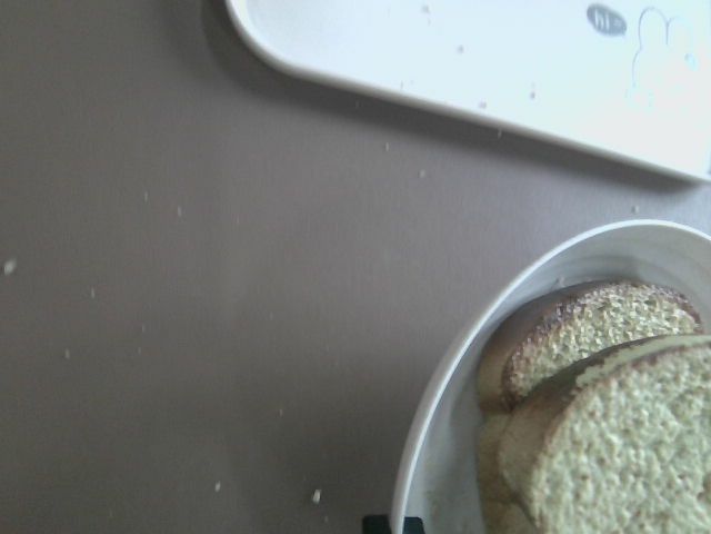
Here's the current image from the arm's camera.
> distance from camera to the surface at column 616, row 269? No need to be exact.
Around 18 cm
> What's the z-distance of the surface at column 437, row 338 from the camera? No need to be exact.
Around 24 cm
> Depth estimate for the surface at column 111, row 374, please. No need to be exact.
Around 19 cm
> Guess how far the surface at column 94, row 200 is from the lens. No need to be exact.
Around 20 cm
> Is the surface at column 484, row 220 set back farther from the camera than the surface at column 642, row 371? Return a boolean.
True
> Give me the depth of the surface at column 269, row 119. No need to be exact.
Around 22 cm
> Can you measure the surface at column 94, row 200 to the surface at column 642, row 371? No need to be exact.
Around 19 cm
